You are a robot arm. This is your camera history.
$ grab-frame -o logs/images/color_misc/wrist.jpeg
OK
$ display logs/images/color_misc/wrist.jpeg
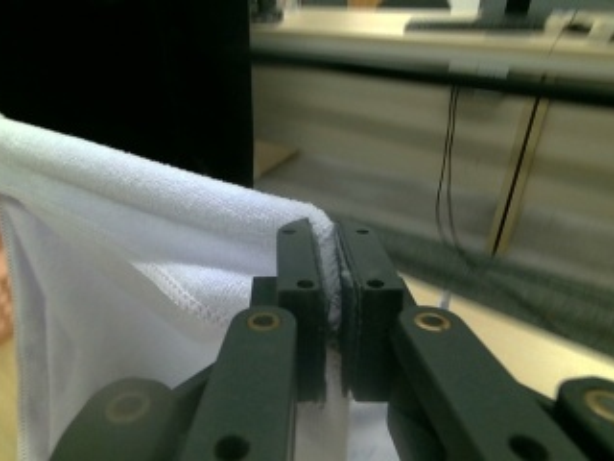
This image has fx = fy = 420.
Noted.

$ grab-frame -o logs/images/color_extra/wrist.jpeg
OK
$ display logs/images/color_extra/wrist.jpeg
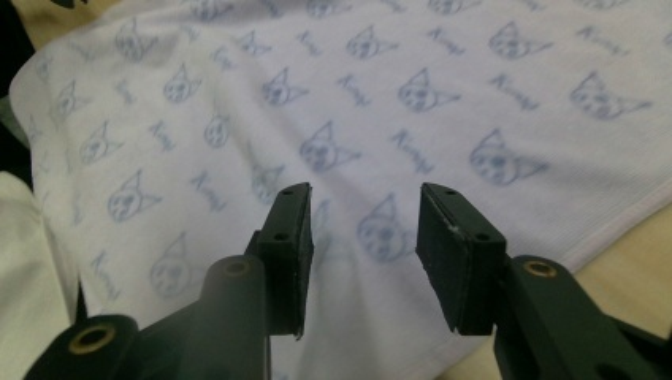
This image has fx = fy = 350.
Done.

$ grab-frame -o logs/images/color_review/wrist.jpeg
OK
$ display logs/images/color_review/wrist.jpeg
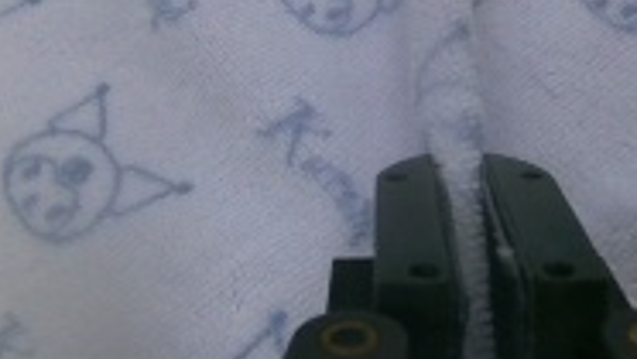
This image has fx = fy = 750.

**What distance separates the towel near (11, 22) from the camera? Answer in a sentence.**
The estimated depth of the towel near (11, 22) from the camera is 0.16 meters.

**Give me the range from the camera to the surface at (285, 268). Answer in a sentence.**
The distance between the lens and the surface at (285, 268) is 0.11 meters.

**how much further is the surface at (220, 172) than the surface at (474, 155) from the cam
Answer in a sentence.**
In this image, the surface at (220, 172) is behind the surface at (474, 155) by roughly 0.02 meters.

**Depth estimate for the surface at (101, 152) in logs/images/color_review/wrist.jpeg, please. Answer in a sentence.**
The estimated depth of the surface at (101, 152) in logs/images/color_review/wrist.jpeg from the camera is 0.13 meters.

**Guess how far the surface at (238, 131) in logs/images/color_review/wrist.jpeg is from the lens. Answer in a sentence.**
Along the camera's viewing axis, the surface at (238, 131) in logs/images/color_review/wrist.jpeg is 0.13 meters out.

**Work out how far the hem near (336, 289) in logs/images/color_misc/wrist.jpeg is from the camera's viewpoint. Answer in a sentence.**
By my estimate, the hem near (336, 289) in logs/images/color_misc/wrist.jpeg is 0.09 meters from the camera.

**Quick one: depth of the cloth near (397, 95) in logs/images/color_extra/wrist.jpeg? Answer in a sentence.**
The range from the camera to the cloth near (397, 95) in logs/images/color_extra/wrist.jpeg is 0.18 meters.

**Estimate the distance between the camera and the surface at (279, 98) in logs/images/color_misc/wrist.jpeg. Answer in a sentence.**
In camera coordinates, the surface at (279, 98) in logs/images/color_misc/wrist.jpeg has a depth of 1.78 meters.

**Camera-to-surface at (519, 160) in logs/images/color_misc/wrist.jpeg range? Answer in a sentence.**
The surface at (519, 160) in logs/images/color_misc/wrist.jpeg is at a depth of 1.37 meters.

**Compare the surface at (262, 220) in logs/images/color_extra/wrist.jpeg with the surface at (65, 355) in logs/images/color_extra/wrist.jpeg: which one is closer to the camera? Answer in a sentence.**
Between the surface at (262, 220) in logs/images/color_extra/wrist.jpeg and the surface at (65, 355) in logs/images/color_extra/wrist.jpeg, the one that comes first in depth is the surface at (65, 355) in logs/images/color_extra/wrist.jpeg.

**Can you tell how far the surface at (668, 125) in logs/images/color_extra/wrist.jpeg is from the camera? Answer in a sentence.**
Measured from the camera, the surface at (668, 125) in logs/images/color_extra/wrist.jpeg is 0.15 meters away.

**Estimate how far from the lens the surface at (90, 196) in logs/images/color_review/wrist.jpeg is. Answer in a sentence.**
The depth of the surface at (90, 196) in logs/images/color_review/wrist.jpeg is 0.13 meters.

